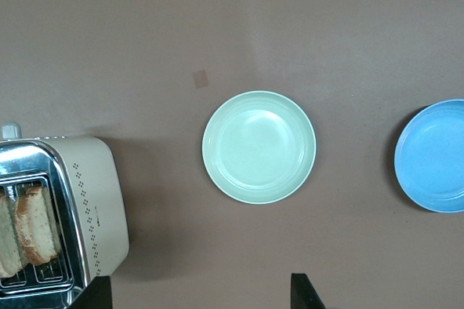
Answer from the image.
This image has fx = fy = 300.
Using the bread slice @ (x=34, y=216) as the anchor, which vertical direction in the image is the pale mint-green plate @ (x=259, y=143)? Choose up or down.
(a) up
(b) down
(a) up
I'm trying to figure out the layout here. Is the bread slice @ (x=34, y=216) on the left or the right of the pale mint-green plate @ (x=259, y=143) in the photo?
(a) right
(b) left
(b) left
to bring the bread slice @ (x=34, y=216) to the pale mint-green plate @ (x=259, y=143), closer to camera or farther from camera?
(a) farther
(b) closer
(a) farther
